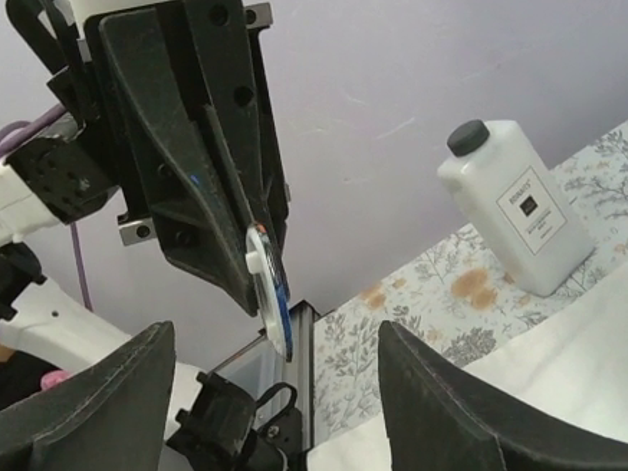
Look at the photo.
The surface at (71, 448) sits 7 cm from the camera.
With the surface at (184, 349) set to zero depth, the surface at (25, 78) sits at -20 cm.
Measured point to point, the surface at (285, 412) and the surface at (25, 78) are 54 cm apart.
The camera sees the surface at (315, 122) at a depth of 76 cm.
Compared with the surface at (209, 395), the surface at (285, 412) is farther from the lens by 12 cm.
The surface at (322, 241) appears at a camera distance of 83 cm.
